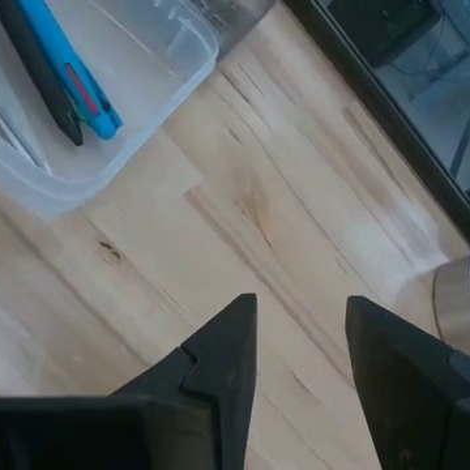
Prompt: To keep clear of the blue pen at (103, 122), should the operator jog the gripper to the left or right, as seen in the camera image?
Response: right

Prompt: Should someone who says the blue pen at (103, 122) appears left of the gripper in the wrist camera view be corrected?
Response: no

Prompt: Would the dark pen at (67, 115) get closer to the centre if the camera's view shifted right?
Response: no

